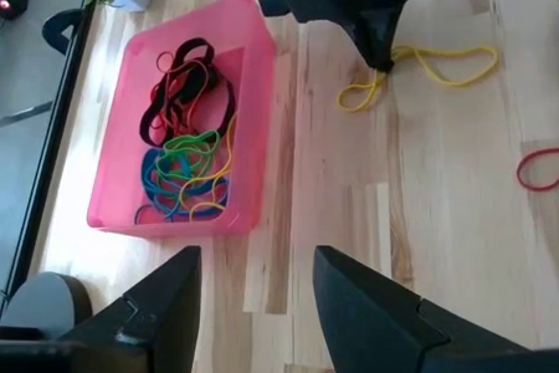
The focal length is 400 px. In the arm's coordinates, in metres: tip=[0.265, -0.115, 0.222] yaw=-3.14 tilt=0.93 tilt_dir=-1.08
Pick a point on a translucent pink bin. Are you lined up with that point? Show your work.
Translucent pink bin: at (227, 21)
Where the gripper would land if lowered vertically: (418, 339)
Offset right in the image ~ -0.130 m
Offset up in the image ~ 0.348 m
Image right, in the arm's axes = (cos(yaw), sin(yaw)) = (cos(-3.14), sin(-3.14)) = (-1.000, -0.002)
Image up, in the arm's axes = (-sin(yaw), cos(yaw)) = (0.002, -1.000)
Move = offset right * image right + offset up * image up = -0.130 * (-1.000, -0.002) + 0.348 * (0.002, -1.000) = (0.131, -0.348) m
New position = tip + move = (0.265, -0.115) + (0.131, -0.348) = (0.396, -0.463) m
Length of the move = sqrt(0.131**2 + (-0.348)**2) = 0.372 m
Lined up (within 0.02 m)? 0.372 >= 0.02, so no
